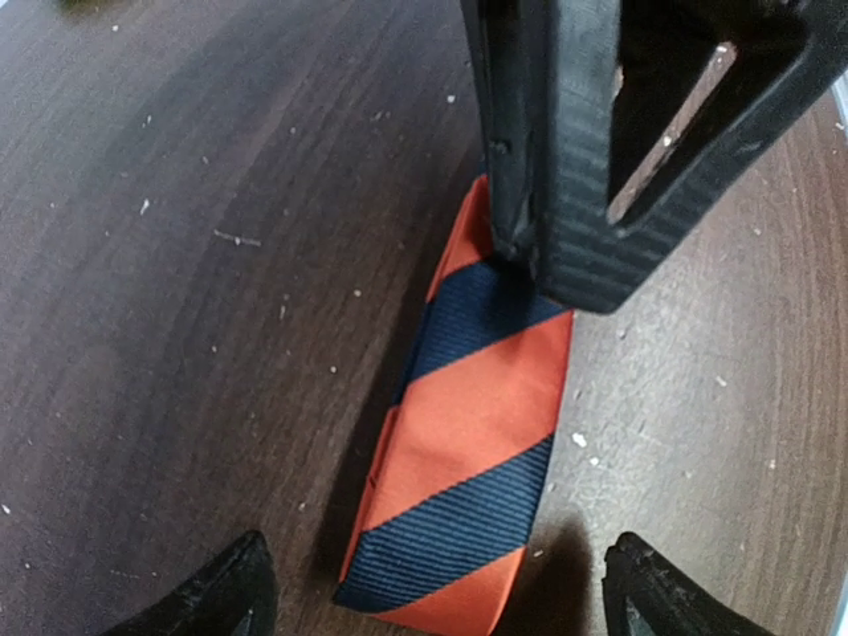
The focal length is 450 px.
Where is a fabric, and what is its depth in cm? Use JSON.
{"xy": [452, 496], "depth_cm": 8.6}
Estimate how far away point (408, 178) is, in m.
0.136
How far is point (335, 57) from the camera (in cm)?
15.4
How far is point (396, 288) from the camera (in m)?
0.124
